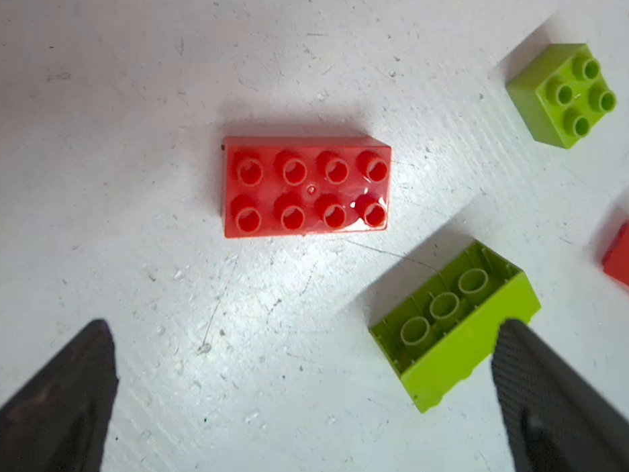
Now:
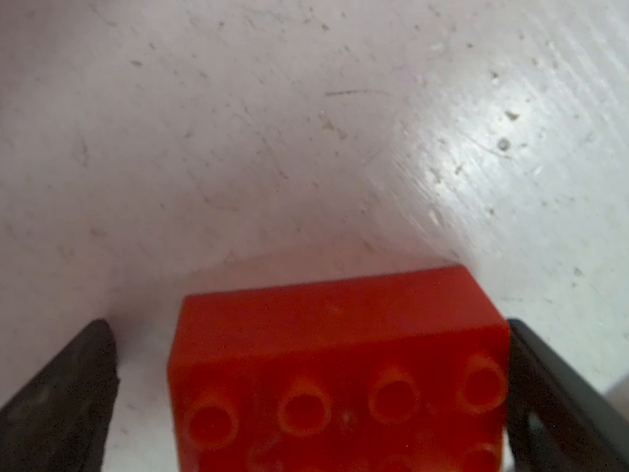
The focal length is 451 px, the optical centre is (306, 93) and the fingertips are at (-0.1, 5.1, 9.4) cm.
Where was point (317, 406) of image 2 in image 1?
[301, 169]
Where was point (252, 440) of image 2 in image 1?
[268, 185]
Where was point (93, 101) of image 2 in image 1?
[191, 20]
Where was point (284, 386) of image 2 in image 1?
[287, 157]
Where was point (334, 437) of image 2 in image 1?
[306, 191]
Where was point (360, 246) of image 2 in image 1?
[317, 119]
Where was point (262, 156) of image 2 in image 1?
[272, 62]
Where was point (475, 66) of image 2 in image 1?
[380, 30]
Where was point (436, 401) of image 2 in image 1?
[356, 177]
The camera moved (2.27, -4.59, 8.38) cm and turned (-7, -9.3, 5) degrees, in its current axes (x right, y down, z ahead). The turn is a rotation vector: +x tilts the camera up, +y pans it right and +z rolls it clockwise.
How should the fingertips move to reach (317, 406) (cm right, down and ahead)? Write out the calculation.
In image 1: (301, 169)
Lens distortion: small
With the camera's turn undone = (301, 169) rotated by (7, 9.3, -5) degrees = (379, 111)
Parallax in y = 111 − 406 = -295 px
Pixels from centre = 111 − 93 = 18 px
Depth = (focal length × move down − pixels from centre × move ahead) / parallax = (451 × (-4.59) − 18 × 8.38) / (-295) = (-2070.09 − 150.84) / (-295) = -2220.93 / (-295) = 7.5 cm
Right of the camera ≈ 0.2 cm
Down from the camera ≈ 4.9 cm
Offset = (right, down, depth) − fingertips = (0.2, 4.9, 7.5) − (-0.1, 5.1, 9.4) = (0.3, -0.2, -1.9) cm
Between the fingers? maybe
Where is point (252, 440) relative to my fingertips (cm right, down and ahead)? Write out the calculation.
In image 1: (268, 185)
Lens distortion: small
With the camera's turn undone = (268, 185) rotated by (7, 9.3, -5) degrees = (347, 128)
Parallax in y = 128 − 440 = -312 px
Pixels from centre = 128 − 93 = 35 px
Depth = (focal length × move down − pixels from centre × move ahead) / parallax = (451 × (-4.59) − 35 × 8.38) / (-312) = (-2070.09 − 293.3) / (-312) = -2363.39 / (-312) = 7.6 cm
Right of the camera ≈ -0.9 cm
Down from the camera ≈ 5.4 cm
Offset = (right, down, depth) − fingertips = (-0.9, 5.4, 7.6) − (-0.1, 5.1, 9.4) = (-0.8, 0.3, -1.8) cm
Between the fingers? yes
